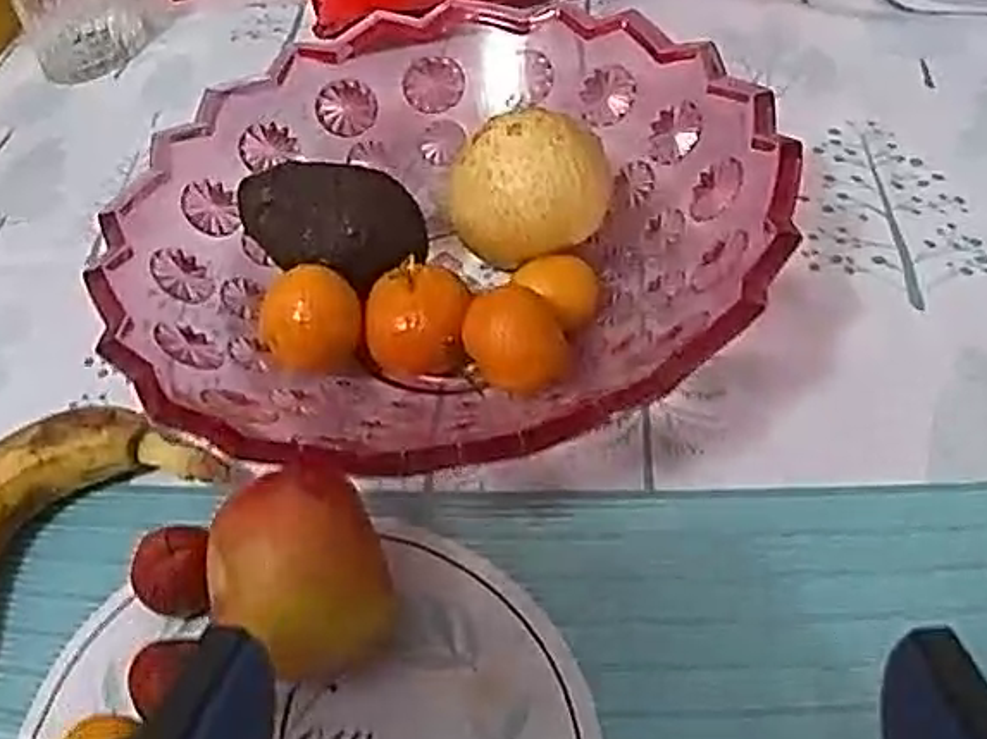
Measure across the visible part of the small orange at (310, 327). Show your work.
Physical size ≈ 4.0 cm
Edges: (310, 264), (310, 371)
Apparent size = 371 - 264 = 107 px
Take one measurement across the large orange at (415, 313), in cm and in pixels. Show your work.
Physical size ≈ 4.3 cm
Edges: (408, 375), (422, 262)
Apparent size = sqrt((422 - 408)^2 + (375 - 262)^2) = 114 px
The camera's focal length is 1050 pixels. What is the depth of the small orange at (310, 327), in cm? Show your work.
Depth = focal length * physical size / apparent size = 1050 * 4.0 / 107 = 39.3 cm
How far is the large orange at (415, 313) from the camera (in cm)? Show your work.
Depth = focal length * physical size / apparent size = 1050 * 4.3 / 114 = 39.6 cm
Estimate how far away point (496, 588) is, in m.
0.350
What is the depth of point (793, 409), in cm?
39.2
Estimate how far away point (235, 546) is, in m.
0.303
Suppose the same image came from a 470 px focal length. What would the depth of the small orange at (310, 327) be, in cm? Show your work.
Depth = focal length * physical size / apparent size = 470 * 4.0 / 107 = 17.6 cm
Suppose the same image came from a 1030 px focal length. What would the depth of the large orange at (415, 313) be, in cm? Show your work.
Depth = focal length * physical size / apparent size = 1030 * 4.3 / 114 = 38.9 cm
